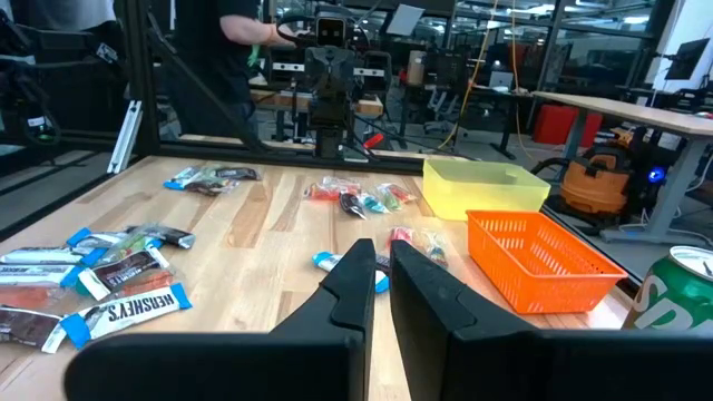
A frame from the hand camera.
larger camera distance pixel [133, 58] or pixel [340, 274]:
Pixel [133, 58]
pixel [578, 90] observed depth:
3981 mm
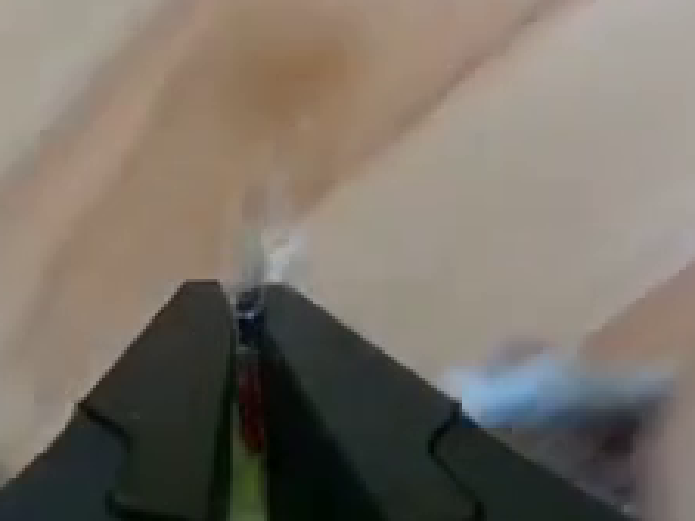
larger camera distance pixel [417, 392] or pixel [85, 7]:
Pixel [85, 7]
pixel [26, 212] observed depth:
159 mm
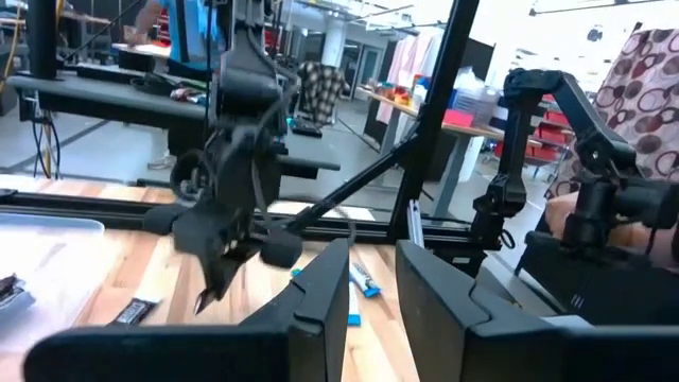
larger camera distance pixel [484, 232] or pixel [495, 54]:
Pixel [495, 54]
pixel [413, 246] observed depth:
100 mm
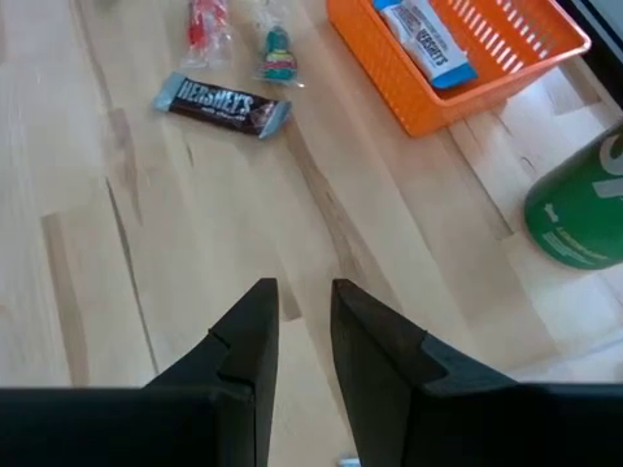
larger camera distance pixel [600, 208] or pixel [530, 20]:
Pixel [530, 20]
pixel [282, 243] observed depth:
258 mm
